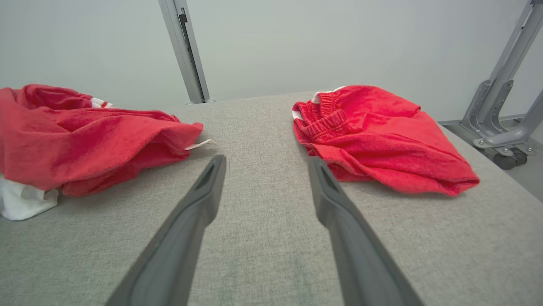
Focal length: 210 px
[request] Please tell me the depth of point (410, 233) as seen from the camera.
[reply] ~170 mm.
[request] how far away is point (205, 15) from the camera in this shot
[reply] ~546 mm.
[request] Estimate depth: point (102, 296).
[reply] ~142 mm.
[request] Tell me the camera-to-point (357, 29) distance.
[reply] ~590 mm.
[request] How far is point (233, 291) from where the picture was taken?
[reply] ~143 mm.
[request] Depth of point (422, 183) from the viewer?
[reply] ~188 mm.
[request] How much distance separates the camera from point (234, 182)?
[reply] ~215 mm.
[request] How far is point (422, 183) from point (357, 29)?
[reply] ~562 mm.
